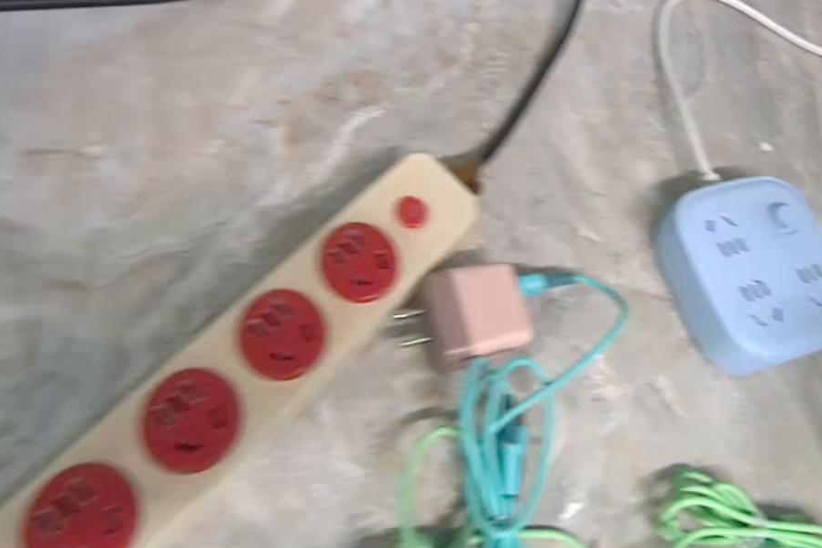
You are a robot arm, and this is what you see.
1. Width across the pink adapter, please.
0.047 m
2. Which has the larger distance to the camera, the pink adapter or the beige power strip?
the pink adapter
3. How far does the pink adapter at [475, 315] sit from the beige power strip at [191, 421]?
0.123 m
